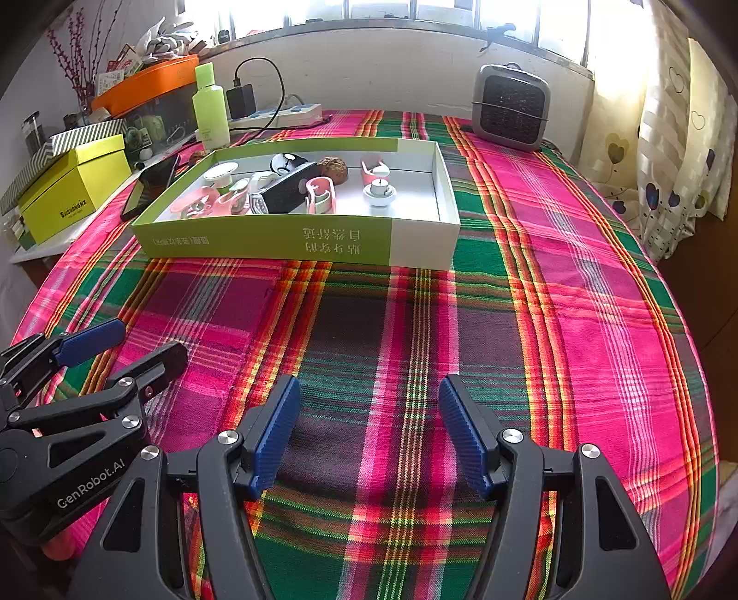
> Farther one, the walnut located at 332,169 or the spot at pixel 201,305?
The walnut located at 332,169
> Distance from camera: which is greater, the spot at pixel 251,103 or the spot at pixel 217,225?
The spot at pixel 251,103
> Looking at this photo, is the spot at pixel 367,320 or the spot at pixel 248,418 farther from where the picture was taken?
The spot at pixel 367,320
